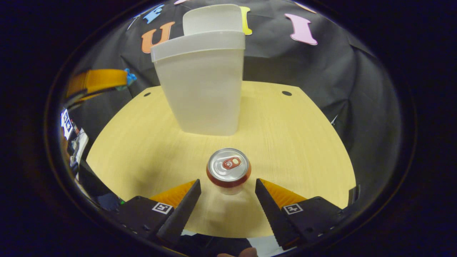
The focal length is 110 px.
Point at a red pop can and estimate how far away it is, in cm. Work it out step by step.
Pixel: (228, 170)
Edge pixels: (206, 172), (249, 163)
Size in pixels = sqrt((249 - 206)^2 + (172 - 163)^2) = 44 px
True size: about 5.7 cm
Distance from the camera = focal length * true size / size in pixels = 110 * 5.7 / 44 = 14.2 cm
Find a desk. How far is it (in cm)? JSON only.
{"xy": [292, 142], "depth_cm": 28.9}
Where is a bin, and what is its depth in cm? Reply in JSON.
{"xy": [199, 81], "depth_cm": 19.4}
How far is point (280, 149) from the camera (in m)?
0.278
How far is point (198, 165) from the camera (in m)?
0.251
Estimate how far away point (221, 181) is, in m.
0.129
